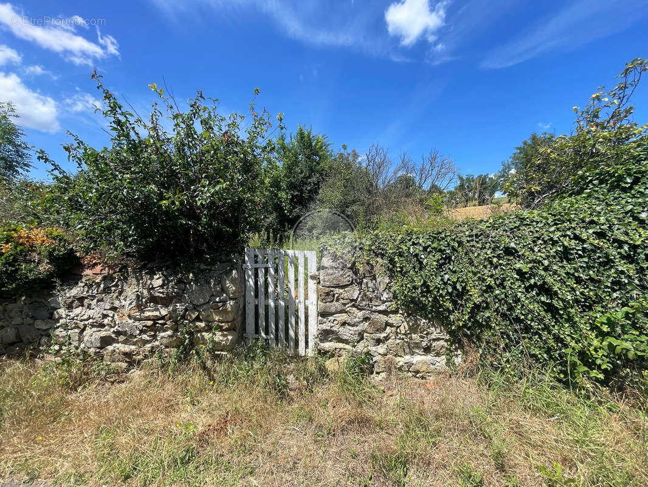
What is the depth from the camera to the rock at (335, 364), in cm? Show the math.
Edge pixels: (326, 368), (348, 358)
True span across the line of sight ≈ 31.2 cm
Apparent span = √((348 - 326)² + (368 - 358)²) = 24 px
Focal length ≈ 230 px
Distance = focal length · true span / apparent span = 230 · 31.2 / 24 = 299.0 cm
